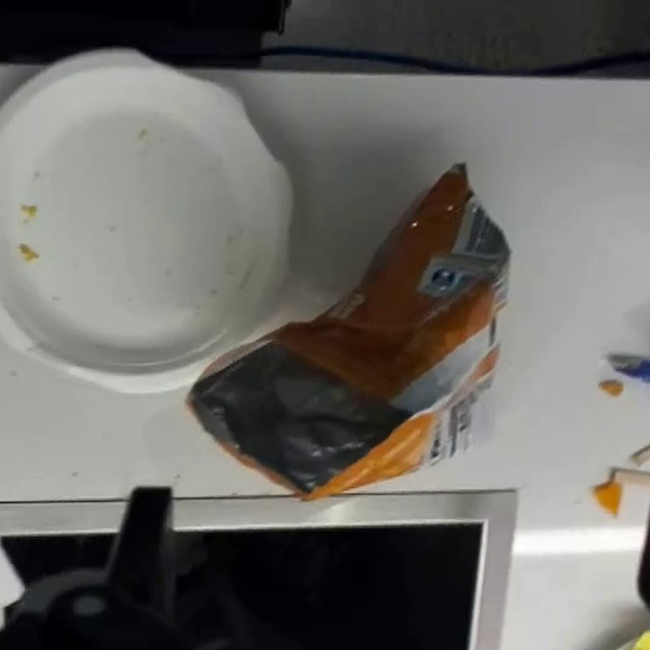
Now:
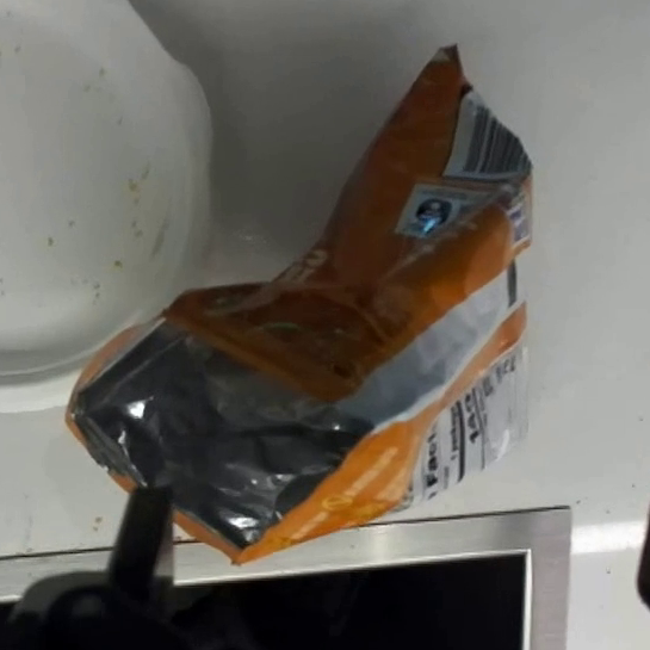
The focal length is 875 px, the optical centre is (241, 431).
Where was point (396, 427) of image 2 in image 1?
[423, 416]
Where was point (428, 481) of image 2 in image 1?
[433, 454]
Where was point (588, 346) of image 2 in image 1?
[539, 374]
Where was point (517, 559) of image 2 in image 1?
[476, 527]
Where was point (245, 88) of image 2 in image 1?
[314, 178]
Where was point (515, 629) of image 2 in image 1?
[473, 578]
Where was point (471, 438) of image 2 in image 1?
[460, 429]
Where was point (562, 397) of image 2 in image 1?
[518, 410]
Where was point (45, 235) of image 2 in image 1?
[165, 269]
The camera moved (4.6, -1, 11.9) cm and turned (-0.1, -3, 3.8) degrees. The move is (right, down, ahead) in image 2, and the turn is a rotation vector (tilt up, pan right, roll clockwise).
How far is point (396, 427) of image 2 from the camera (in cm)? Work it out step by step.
In image 1: (423, 416)
Lens distortion: small
Corrected for the turn = (423, 416) rotated by (0.1, 3, -3.8) degrees = (470, 401)
Disparity in x = 470 - 396 = 74 px
Pixels from centre = 470 - 241 = 229 px
Depth = (focal length * move right - pixels from centre * move ahead) / disparity = (875 * 4.6 - 229 * 11.9) / 74 = (4025 - 2725.1) / 74 = 1299.9 / 74 = 17.6 cm
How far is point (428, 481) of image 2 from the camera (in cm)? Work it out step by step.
In image 1: (433, 454)
Lens distortion: small
Corrected for the turn = (433, 454) rotated by (0.1, 3, -3.8) degrees = (483, 438)
Disparity in x = 483 - 428 = 55 px
Pixels from centre = 483 - 241 = 242 px
Depth = (focal length * move right - pixels from centre * move ahead) / disparity = (875 * 4.6 - 242 * 11.9) / 55 = (4025 - 2879.8) / 55 = 1145.2 / 55 = 20.8 cm
